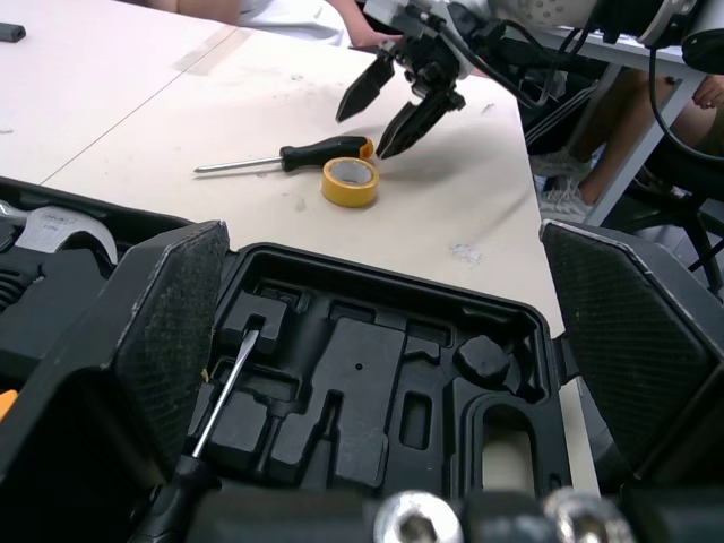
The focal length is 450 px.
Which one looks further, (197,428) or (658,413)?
(197,428)

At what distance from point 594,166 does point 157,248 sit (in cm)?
152.9

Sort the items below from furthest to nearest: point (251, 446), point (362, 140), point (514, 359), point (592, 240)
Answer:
point (362, 140), point (514, 359), point (251, 446), point (592, 240)

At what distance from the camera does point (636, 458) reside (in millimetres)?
67

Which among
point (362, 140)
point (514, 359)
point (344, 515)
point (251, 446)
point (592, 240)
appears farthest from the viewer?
point (362, 140)

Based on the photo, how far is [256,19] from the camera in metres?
0.838

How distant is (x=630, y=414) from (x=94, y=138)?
0.452 metres

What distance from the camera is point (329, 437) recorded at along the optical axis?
0.206 metres

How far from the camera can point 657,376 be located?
2.48 inches

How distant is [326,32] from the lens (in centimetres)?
85.0

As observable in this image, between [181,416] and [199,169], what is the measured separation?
0.337m

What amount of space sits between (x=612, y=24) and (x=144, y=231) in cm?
38.4

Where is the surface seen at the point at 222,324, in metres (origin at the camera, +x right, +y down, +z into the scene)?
(-0.073, 0.029, 0.233)

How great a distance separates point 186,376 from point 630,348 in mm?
72

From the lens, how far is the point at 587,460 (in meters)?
0.227

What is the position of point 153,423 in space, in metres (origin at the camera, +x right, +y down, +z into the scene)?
(-0.030, 0.022, 0.064)

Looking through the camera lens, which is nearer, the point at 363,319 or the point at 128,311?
the point at 128,311

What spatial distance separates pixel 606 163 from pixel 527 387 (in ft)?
4.158

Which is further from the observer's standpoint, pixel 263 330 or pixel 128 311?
pixel 263 330

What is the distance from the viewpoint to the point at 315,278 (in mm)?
271

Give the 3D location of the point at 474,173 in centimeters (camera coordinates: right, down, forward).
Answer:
(11.0, -9.4, 43.7)

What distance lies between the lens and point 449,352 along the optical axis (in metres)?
0.255

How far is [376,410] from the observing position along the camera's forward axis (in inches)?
8.32
